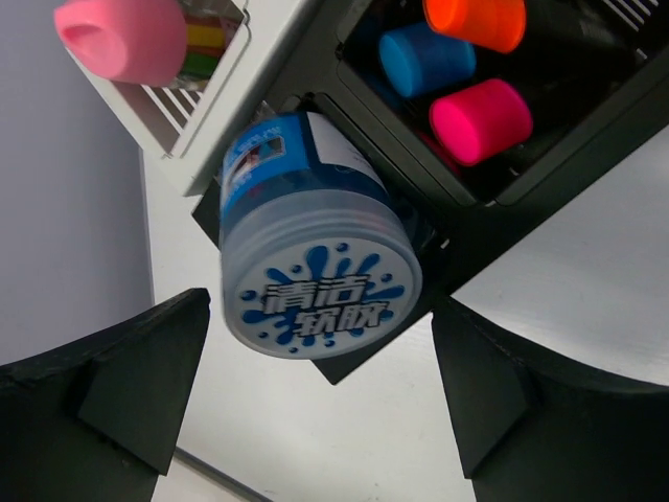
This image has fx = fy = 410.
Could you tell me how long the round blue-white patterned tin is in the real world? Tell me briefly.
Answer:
It measures roughly 8.8 centimeters.
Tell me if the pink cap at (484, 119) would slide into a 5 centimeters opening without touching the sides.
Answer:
yes
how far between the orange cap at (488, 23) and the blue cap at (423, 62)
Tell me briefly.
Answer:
About 2.4 centimeters.
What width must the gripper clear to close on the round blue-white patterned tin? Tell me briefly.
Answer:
About 5.6 centimeters, judging by the image.
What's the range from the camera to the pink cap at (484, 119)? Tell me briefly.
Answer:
The depth is 13.7 centimeters.
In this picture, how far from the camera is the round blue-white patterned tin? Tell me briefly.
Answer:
It's roughly 11.8 centimeters from the lens.
